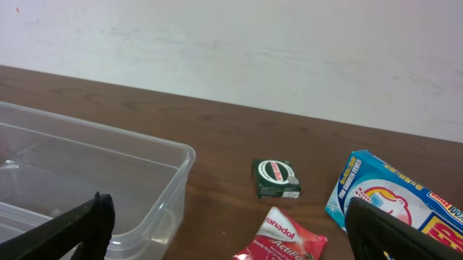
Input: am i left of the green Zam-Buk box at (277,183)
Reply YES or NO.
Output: YES
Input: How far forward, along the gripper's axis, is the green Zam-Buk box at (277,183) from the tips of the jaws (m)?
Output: 0.203 m forward.
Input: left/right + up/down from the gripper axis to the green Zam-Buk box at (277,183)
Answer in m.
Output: 0.068 m right, 0.140 m down.
